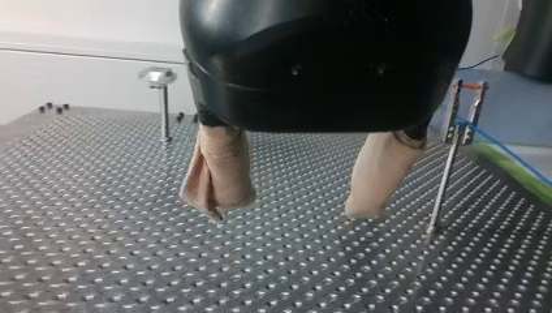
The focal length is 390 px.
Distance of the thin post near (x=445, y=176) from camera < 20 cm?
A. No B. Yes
A. No
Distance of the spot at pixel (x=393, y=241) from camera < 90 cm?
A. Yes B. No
A. Yes
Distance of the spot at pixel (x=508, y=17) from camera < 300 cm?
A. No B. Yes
B. Yes
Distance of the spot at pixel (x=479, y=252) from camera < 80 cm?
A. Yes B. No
A. Yes
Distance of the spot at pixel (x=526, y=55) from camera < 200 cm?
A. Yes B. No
A. Yes
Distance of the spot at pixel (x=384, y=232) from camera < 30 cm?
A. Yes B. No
B. No
